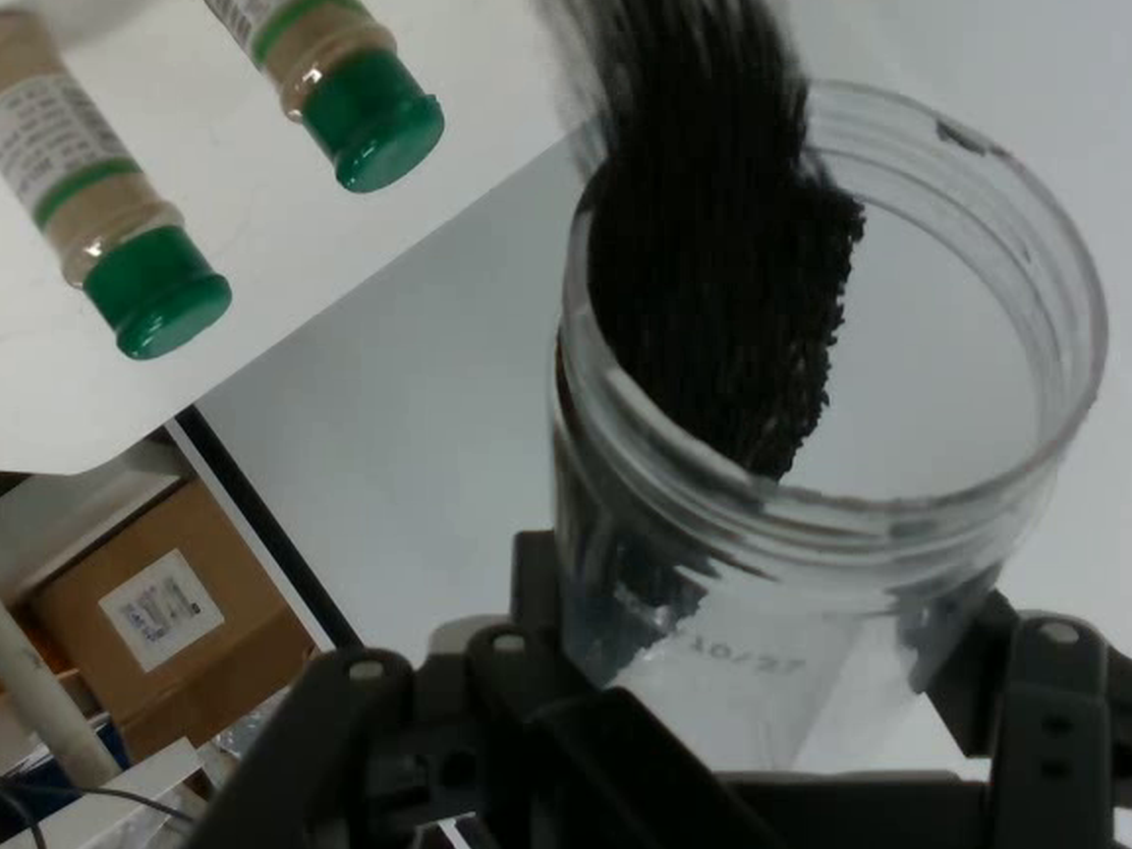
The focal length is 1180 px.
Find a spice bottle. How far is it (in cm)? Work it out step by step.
Pixel: (118, 242)
Opposite edges: (31, 215), (124, 148)
Span in the image = √((124 − 31)² + (215 − 148)²) = 115 px
Physical span ≈ 3.2 cm
Distance from the camera = focal length × physical span / span in the image = 1180 × 3.2 / 115 = 32.8 cm
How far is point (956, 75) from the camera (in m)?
0.85
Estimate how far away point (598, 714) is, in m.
0.12
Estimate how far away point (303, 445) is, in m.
1.01
